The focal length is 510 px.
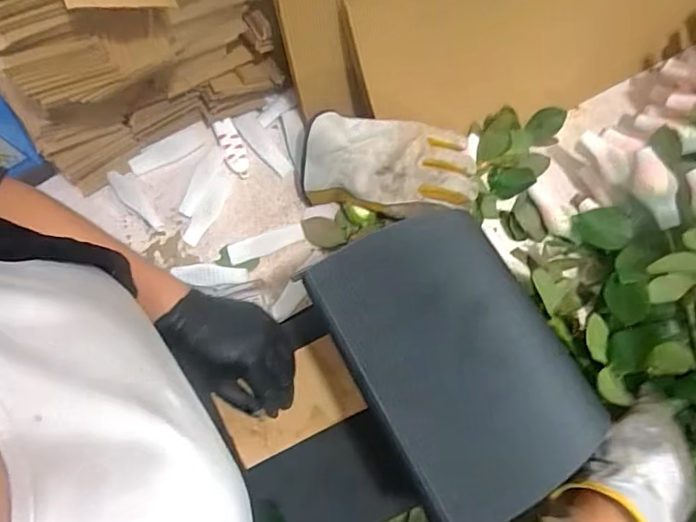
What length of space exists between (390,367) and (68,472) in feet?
0.686

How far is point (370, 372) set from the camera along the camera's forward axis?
14.21 inches

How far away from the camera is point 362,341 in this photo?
14.32 inches

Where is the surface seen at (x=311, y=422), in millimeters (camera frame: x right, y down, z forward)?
(-35, 157, 487)

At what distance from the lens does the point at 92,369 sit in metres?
0.251

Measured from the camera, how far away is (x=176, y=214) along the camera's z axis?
593 mm

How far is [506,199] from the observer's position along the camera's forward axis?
1.997 ft

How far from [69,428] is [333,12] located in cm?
44.5

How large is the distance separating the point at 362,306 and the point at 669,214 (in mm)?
363

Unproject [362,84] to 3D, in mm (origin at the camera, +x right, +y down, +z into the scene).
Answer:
(17, -204, 597)

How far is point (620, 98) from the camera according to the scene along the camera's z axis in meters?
0.669

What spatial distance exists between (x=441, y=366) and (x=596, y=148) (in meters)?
0.359

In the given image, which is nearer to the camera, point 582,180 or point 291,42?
point 291,42

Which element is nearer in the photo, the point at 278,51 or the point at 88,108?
the point at 88,108

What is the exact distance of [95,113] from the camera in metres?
0.510

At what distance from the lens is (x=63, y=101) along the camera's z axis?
0.428 metres

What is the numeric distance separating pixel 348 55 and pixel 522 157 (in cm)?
23.8

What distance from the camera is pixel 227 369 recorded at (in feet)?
1.416

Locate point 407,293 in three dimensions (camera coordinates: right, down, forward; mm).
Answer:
(43, 24, 366)

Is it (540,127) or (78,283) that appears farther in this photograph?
(540,127)

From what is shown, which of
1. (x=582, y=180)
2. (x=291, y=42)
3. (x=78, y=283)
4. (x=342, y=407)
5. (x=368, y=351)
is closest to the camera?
(x=78, y=283)

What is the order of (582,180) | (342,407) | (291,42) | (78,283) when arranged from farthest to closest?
1. (582,180)
2. (291,42)
3. (342,407)
4. (78,283)

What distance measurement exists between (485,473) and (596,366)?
0.852 ft
